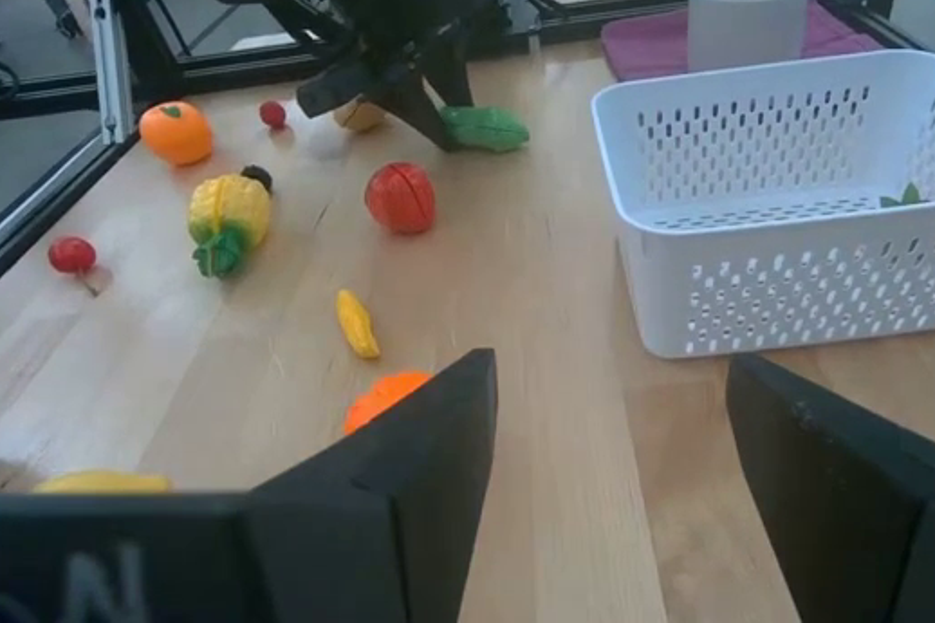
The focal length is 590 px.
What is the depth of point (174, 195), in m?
0.482
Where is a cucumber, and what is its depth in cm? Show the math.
Position in the image: (481, 127)
Edge pixels: (446, 128), (527, 131)
Span in pixels = √((527 − 446)² + (131 − 128)²) = 81 px
Real span ≈ 6.6 cm
Depth = focal length × real span / span in pixels = 590 × 6.6 / 81 = 48.1 cm
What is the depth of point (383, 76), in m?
0.415
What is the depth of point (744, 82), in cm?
34.3
